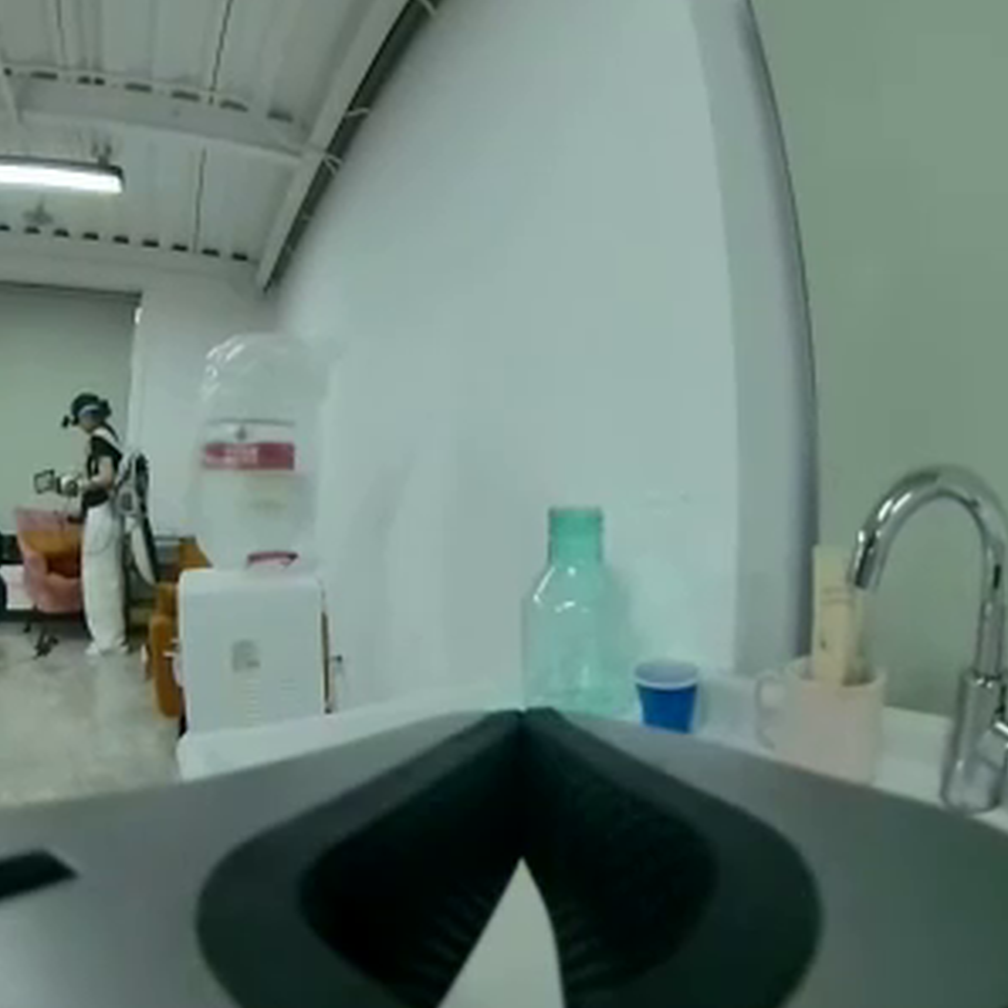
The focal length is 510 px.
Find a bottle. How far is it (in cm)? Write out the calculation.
Pixel: (576, 664)
Edges: (522, 612), (624, 612)
Size in pixels = 624 - 522 = 102 px
Physical size: about 11.4 cm
Distance = focal length * physical size / size in pixels = 510 * 11.4 / 102 = 57.0 cm
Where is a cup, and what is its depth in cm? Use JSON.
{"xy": [816, 725], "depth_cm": 35.0}
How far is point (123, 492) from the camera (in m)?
2.870
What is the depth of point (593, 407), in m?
0.734
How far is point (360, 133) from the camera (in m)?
2.108
